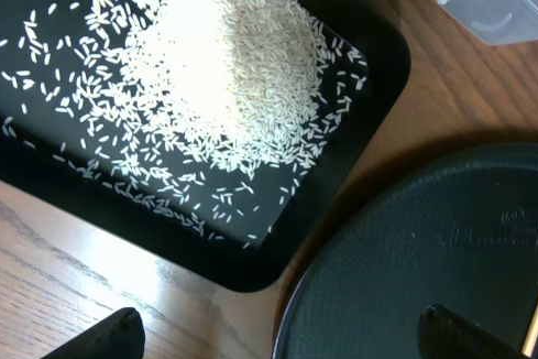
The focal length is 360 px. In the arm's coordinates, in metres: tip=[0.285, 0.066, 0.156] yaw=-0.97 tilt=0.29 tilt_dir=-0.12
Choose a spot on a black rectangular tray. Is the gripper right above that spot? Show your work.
Black rectangular tray: pixel (243, 269)
Going straight down, the gripper lands at: (236, 191)
Error right in the picture ≈ 0.003 m
Error up in the picture ≈ -0.054 m
Picture right, in the arm's axes = (cos(yaw), sin(yaw)) = (cos(-0.97), sin(-0.97)) = (0.565, -0.825)
Picture up, in the arm's axes = (-sin(yaw), cos(yaw)) = (0.825, 0.565)
Move = error right × picture right + error up × picture up = 0.003 × (0.565, -0.825) + (-0.054) × (0.825, 0.565) = (-0.043, -0.033) m
New position = tip + move = (0.285, 0.066) + (-0.043, -0.033) = (0.242, 0.033) m
Distance to move = √((-0.043)² + (-0.033)²) = 0.054 m
Lined up (within 0.02 m)? 0.054 ≥ 0.02, so no
